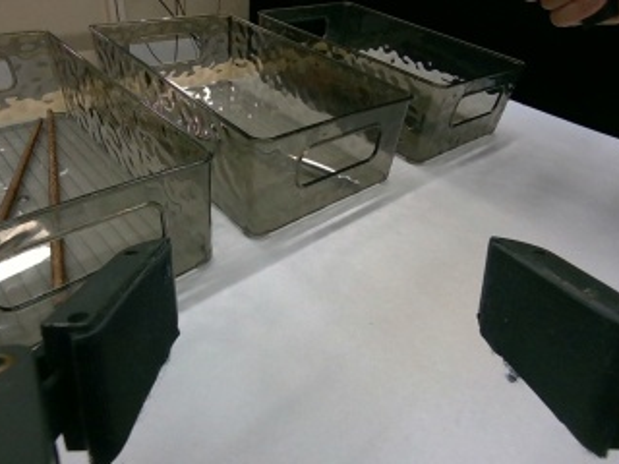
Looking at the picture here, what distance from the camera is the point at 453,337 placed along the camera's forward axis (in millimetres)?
244

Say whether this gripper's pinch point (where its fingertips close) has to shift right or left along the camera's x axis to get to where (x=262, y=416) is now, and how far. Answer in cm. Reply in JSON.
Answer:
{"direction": "left", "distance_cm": 2.8}

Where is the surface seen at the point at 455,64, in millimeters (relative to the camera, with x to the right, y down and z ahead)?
(169, -194, 491)

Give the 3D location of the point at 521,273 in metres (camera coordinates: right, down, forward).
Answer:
(0.043, 0.008, 0.087)

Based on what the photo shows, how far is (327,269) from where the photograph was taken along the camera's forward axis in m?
0.275

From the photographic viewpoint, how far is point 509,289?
90 millimetres

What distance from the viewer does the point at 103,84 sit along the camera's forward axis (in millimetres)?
301

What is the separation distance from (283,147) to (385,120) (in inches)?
3.90

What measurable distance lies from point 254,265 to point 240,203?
0.043m

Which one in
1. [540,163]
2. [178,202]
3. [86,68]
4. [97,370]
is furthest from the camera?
[540,163]

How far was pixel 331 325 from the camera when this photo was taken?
0.240m

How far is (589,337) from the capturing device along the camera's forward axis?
7.2 centimetres

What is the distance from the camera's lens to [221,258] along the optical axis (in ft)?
0.893

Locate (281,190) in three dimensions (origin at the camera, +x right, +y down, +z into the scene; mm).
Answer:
(-19, -28, 278)

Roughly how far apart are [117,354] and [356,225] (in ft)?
0.848

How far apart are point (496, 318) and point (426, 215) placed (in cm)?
25.0

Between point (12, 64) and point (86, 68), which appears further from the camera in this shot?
point (12, 64)

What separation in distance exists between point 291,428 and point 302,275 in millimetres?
99

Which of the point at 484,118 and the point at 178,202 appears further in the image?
the point at 484,118

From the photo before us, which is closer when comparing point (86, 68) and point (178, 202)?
point (178, 202)

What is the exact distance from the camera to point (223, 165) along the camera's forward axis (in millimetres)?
278

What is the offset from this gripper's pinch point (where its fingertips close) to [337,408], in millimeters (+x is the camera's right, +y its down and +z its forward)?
(7, 77, 87)

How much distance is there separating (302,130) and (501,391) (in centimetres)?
18.3

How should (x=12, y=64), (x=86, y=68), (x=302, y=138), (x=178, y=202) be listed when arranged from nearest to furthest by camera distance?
(x=178, y=202) < (x=302, y=138) < (x=86, y=68) < (x=12, y=64)

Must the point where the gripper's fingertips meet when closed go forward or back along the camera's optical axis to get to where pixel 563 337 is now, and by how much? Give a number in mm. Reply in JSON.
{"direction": "back", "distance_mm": 37}

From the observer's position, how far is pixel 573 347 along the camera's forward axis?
75 millimetres

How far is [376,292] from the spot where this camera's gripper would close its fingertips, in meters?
0.157
